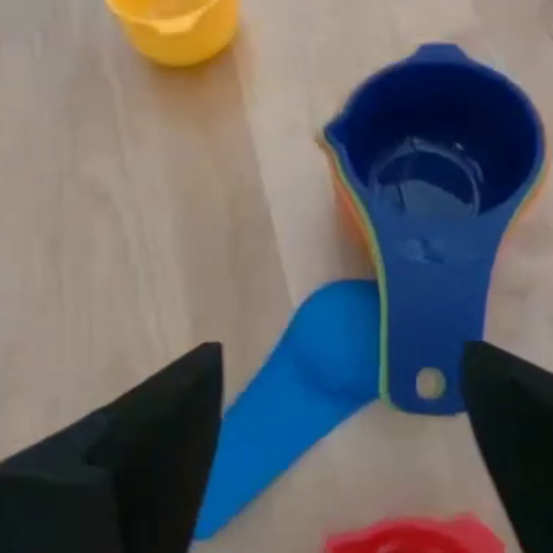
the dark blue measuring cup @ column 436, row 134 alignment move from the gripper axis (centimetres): right by 5.3; up by 3.3
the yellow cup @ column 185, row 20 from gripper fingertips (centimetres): 21.4
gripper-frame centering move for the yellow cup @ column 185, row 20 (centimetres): left by 6.2; up by 8.3
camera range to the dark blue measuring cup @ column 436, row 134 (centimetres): 22.8
